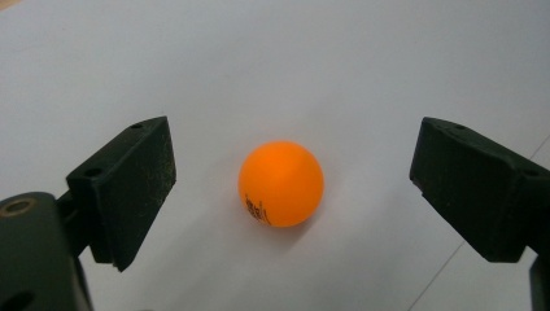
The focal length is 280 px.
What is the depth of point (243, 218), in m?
0.14
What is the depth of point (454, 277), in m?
0.14
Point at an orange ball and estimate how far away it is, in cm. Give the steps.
Location: (282, 184)
Edge pixels: (281, 141), (281, 226)
Size in the image = 226 - 141 = 85 px
True size ≈ 3.7 cm
Distance from the camera = focal length × true size / size in the image = 280 × 3.7 / 85 = 12.2 cm
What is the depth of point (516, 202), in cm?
6.3
